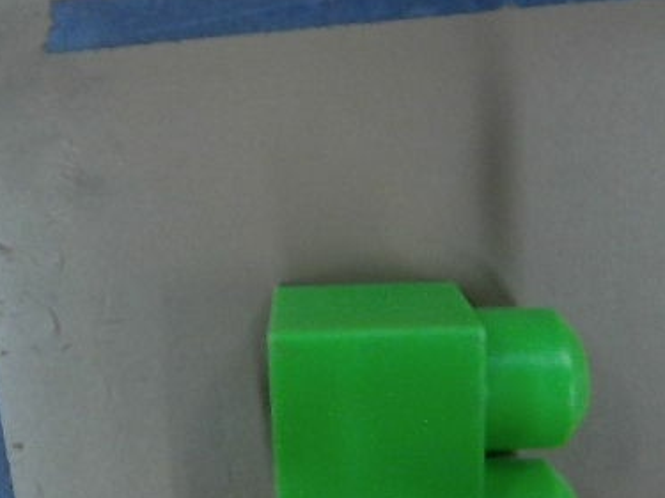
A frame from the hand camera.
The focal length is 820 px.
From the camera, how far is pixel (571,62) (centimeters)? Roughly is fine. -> Estimated at 16cm.
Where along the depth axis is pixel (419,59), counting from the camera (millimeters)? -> Roughly 160mm from the viewpoint.
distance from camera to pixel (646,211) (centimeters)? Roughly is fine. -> It's roughly 17cm from the lens.
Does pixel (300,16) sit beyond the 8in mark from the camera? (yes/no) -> no
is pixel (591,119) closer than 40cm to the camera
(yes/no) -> yes
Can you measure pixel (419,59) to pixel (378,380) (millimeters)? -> 63mm
